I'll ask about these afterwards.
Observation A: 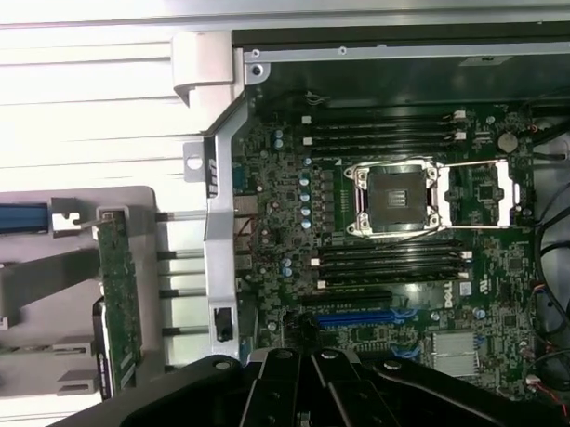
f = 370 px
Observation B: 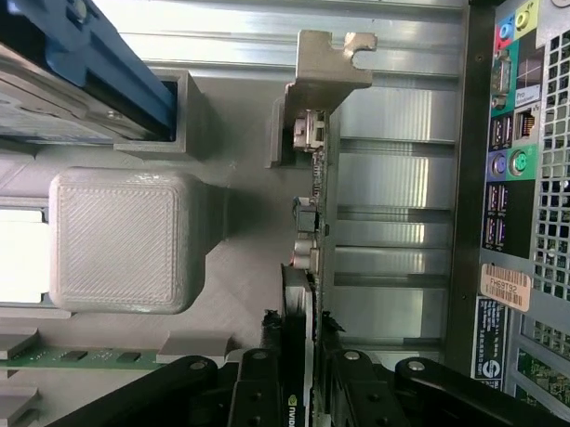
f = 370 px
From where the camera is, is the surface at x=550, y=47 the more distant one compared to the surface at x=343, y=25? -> no
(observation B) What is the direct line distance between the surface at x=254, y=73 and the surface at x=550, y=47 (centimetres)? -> 14.4 centimetres
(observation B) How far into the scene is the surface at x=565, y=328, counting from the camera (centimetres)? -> 14.7 centimetres
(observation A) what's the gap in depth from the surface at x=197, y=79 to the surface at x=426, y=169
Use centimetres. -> 15.3 centimetres
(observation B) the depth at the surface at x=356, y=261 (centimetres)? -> 21.9 centimetres
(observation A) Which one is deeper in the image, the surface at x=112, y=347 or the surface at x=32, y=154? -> the surface at x=32, y=154
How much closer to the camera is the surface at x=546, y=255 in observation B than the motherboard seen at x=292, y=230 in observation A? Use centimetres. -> 20.3 centimetres
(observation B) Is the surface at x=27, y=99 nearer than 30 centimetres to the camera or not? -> yes
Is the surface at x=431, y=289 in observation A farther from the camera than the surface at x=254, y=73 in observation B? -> yes
